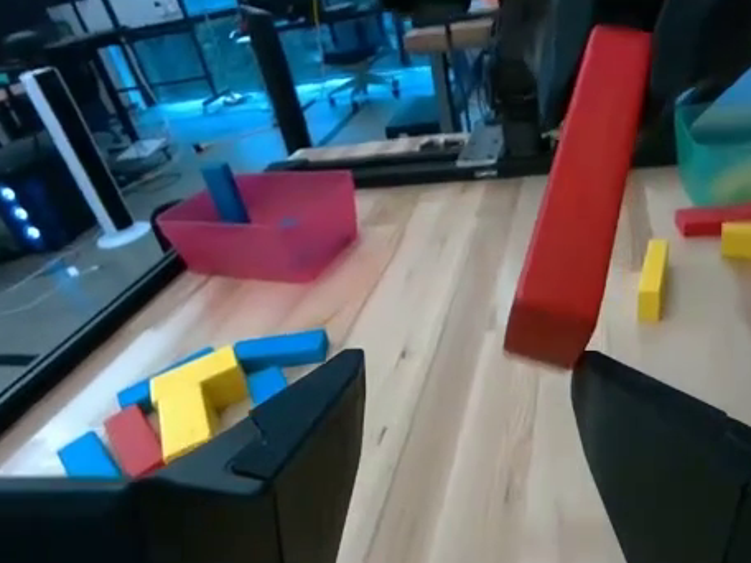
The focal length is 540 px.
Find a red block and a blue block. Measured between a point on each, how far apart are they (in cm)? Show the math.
Red block: pixel (555, 310), depth ≈ 9.0 cm
Blue block: pixel (86, 460), depth ≈ 34.5 cm
Offset across the image ≈ 26.7 cm
Depth offset = 34.5 − 9.0 = 25.5 cm
Straight-line distance = √(offset across the image² + depth offset²) = √(26.7² + 25.5²) = 36.9 cm
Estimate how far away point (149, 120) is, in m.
4.041
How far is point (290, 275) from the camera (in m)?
0.519
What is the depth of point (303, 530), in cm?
6.9
